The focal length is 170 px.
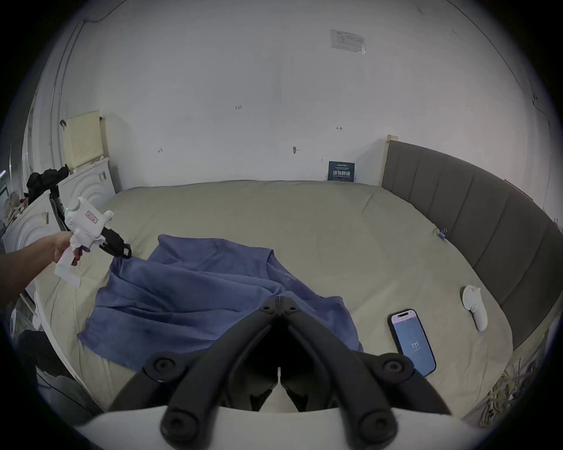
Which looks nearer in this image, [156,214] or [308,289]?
[308,289]

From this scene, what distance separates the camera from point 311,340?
0.202ft

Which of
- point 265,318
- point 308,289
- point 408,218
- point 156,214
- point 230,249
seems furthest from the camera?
point 156,214

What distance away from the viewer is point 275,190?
33.05 inches

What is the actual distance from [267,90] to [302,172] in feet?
1.883

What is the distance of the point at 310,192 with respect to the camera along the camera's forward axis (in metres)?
0.803

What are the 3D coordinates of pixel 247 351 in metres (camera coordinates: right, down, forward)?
(-0.015, 0.054, 0.057)

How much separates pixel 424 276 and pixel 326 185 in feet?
2.305

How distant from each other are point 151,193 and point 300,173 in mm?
1023

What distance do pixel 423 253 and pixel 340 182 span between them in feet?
2.230

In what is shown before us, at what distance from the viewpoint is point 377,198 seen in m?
0.721

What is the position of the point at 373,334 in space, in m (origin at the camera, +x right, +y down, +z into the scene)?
(0.167, 0.200, 0.231)

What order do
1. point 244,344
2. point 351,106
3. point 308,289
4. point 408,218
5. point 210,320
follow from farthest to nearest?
point 351,106 > point 408,218 > point 308,289 > point 210,320 > point 244,344

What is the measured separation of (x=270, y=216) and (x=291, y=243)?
17.6cm

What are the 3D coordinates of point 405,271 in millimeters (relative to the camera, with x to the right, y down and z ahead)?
(312, 116, 336)

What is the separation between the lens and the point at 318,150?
96.0 cm

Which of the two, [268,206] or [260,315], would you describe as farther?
[268,206]

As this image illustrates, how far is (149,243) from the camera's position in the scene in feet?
1.444

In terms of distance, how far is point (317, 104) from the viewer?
81.2 cm

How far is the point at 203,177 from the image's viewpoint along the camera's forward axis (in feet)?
3.497

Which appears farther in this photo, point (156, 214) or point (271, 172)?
point (271, 172)

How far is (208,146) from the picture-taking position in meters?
0.956

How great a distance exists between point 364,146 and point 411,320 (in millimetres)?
1025
